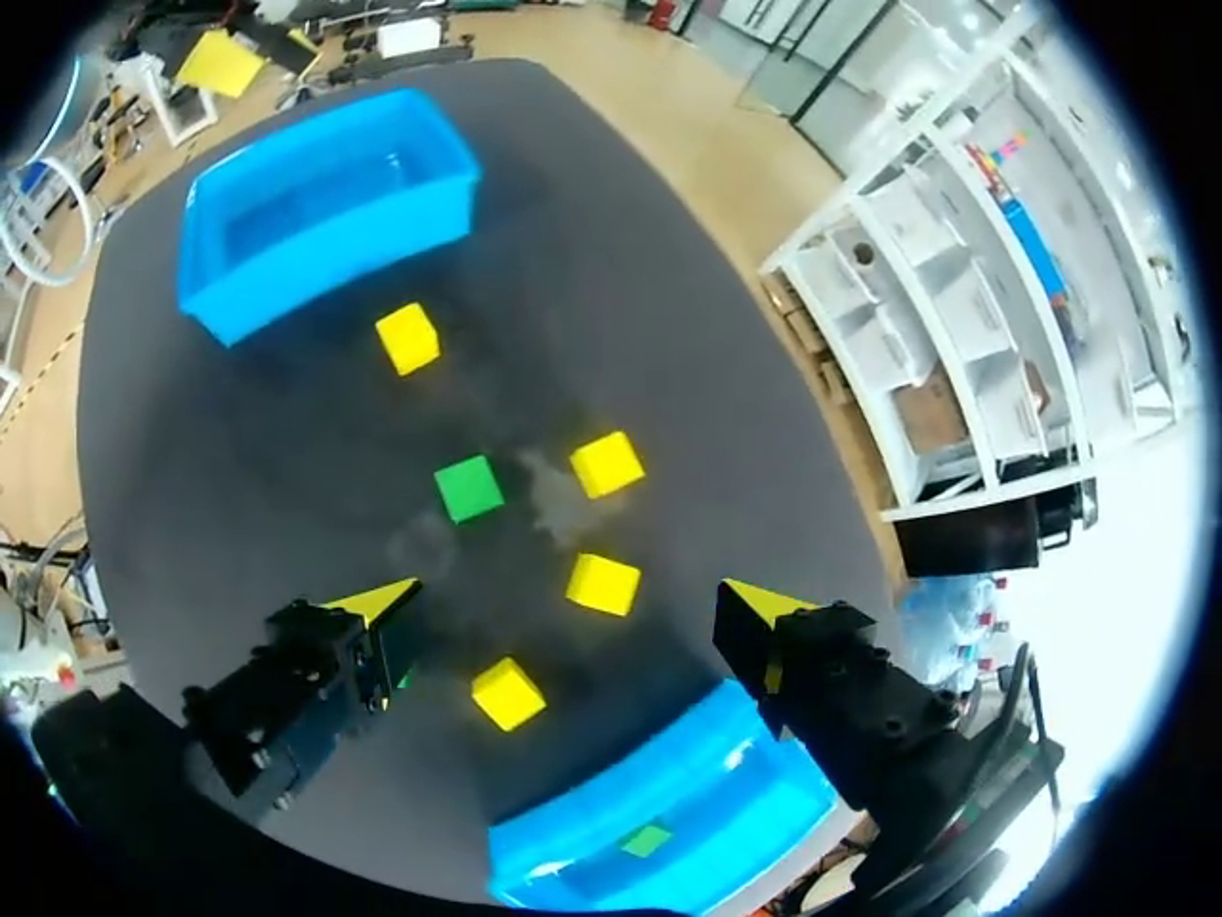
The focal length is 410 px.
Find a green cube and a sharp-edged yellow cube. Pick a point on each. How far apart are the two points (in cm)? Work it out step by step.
Green cube: at (468, 488), depth ≈ 21.5 cm
Sharp-edged yellow cube: at (604, 583), depth ≈ 22.0 cm
Difference across the image ≈ 9.3 cm
Depth difference = 22.0 - 21.5 = 0.5 cm
Distance = √(difference across the image² + depth difference²) = √(9.3² + 0.5²) = 9.3 cm
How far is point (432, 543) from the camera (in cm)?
22.9
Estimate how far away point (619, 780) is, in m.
0.201
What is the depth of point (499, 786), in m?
0.196
